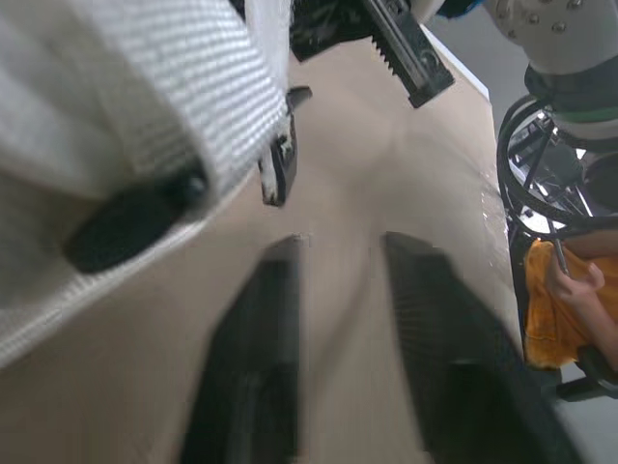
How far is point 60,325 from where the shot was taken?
8.3 cm

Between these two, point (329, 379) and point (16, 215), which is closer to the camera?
point (16, 215)

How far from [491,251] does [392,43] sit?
18.2cm

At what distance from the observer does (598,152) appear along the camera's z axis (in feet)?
0.740

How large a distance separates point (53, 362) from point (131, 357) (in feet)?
0.051

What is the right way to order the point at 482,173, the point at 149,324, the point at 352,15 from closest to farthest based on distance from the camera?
1. the point at 149,324
2. the point at 352,15
3. the point at 482,173

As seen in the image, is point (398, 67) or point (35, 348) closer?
point (35, 348)

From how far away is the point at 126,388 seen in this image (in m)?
0.084

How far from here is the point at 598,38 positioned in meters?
0.171

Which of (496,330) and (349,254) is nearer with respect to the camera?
(496,330)

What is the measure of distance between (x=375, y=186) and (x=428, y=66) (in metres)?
0.097

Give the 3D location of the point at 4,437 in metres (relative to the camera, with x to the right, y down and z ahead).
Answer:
(-0.058, 0.039, 0.070)

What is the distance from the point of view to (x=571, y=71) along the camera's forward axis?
0.190 metres

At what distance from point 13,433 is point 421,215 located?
0.206 meters

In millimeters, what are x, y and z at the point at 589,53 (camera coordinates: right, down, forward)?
(133, -84, 178)

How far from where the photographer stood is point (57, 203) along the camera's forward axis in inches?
2.44

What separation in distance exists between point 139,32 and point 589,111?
23.4 cm

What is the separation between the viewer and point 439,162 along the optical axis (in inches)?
11.80

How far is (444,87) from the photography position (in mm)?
125

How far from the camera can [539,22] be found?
175mm

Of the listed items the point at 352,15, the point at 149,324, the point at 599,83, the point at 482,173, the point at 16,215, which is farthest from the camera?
the point at 482,173

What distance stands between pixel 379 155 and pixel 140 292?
0.182 metres

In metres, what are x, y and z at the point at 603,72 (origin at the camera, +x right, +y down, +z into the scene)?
(0.144, -0.078, 0.184)
